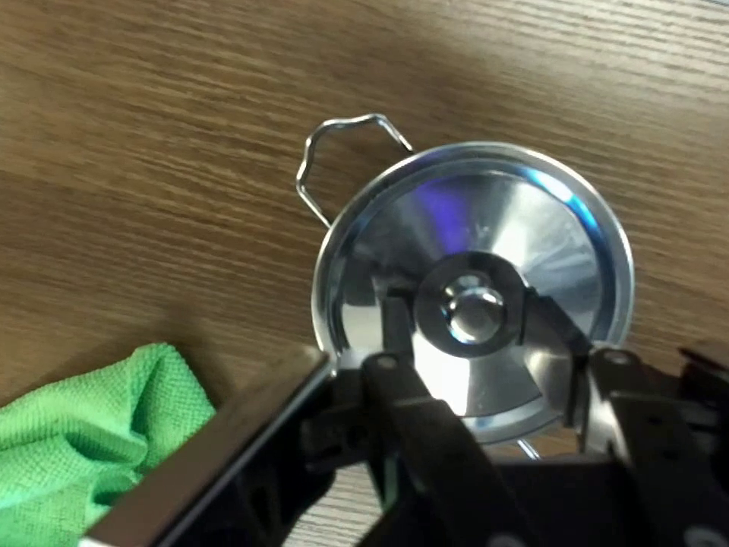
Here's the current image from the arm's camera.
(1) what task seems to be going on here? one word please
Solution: cooking
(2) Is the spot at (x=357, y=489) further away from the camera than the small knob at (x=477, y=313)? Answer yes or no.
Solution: Yes
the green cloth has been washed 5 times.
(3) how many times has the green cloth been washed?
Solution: the green cloth has been washed 5 times.
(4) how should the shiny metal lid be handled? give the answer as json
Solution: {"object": "metal lid", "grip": "hold it by the knob in the middle", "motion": "lift slowly and straight up", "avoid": "tilting it or scraping the rim"}
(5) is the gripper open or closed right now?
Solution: partly open, around the knob
